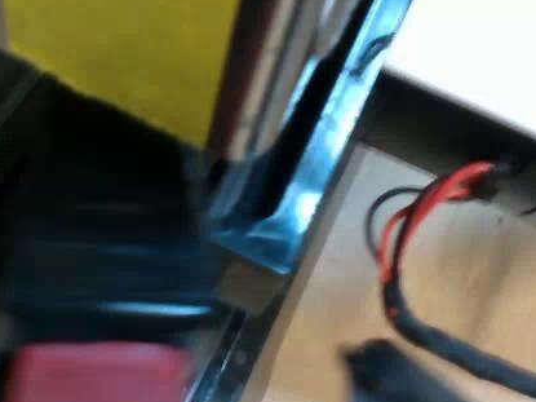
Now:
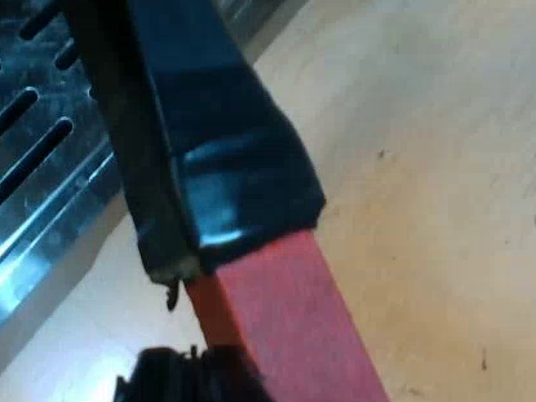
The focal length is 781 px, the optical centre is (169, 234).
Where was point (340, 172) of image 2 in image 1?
[477, 248]
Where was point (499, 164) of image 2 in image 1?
out of view
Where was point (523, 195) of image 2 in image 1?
out of view
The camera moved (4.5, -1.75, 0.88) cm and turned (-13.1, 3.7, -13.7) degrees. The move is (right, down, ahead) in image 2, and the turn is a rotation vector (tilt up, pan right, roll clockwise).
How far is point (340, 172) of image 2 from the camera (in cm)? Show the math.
Match in image 1: (477, 248)
Lens distortion: small
With the camera's turn undone = (477, 248) rotated by (13.1, -3.7, 13.7) degrees = (433, 137)
Disparity in x = 433 − 340 = 93 px
Pixels from centre = 433 − 169 = 264 px
Depth = (focal length × move right − pixels from centre × move ahead) ÷ disparity = (781 × 4.5 − 264 × 0.88) ÷ 93 = (3514.5 − 232.32) ÷ 93 = 3282.18 ÷ 93 = 35.3 cm
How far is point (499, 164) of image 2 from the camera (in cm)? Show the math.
Match in image 1: out of view, so can't triangulate
Estimated depth ≈ 38.5 cm
